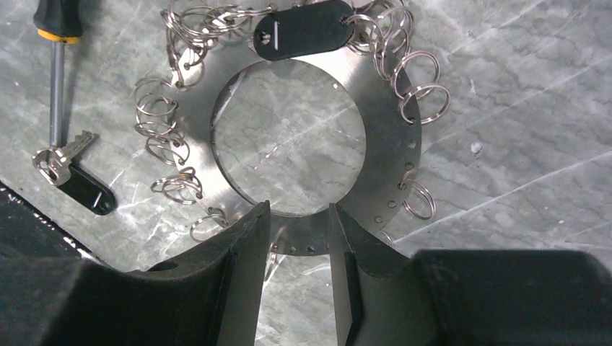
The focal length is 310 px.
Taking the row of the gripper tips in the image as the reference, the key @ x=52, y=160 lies above it.
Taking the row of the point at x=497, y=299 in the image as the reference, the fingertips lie above it.
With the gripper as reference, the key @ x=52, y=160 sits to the left.
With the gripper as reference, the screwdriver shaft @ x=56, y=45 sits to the left.
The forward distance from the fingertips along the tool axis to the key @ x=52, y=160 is 5cm.
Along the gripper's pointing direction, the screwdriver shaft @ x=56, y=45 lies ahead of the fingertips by 8cm.
